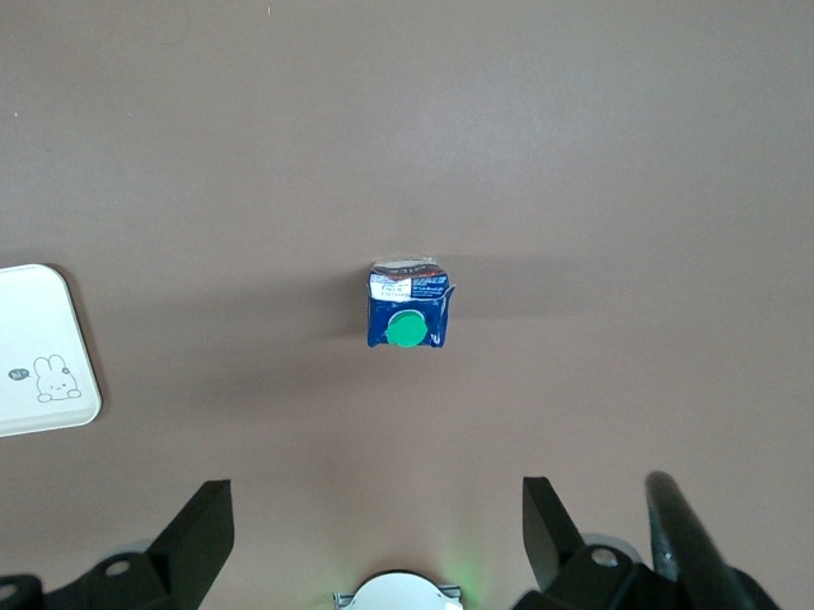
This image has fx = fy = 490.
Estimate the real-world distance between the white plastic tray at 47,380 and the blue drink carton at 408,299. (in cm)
54.2

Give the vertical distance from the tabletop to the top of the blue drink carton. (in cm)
20.7

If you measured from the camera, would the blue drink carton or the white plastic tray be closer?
blue drink carton

